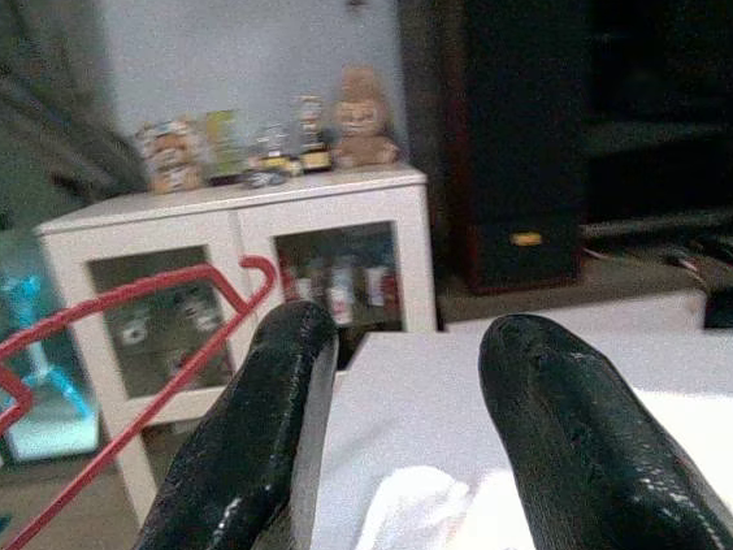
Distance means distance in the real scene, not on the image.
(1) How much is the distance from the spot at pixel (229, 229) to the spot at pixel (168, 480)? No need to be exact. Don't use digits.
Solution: Ninety-four centimetres.
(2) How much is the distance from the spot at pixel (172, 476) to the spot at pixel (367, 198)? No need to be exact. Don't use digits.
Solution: Ninety centimetres.
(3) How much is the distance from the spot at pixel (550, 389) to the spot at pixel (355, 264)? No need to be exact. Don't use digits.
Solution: Ninety-five centimetres.
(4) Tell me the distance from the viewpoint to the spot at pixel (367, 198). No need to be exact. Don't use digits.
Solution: Ninety-five centimetres.
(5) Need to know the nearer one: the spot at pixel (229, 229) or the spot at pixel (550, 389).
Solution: The spot at pixel (550, 389).
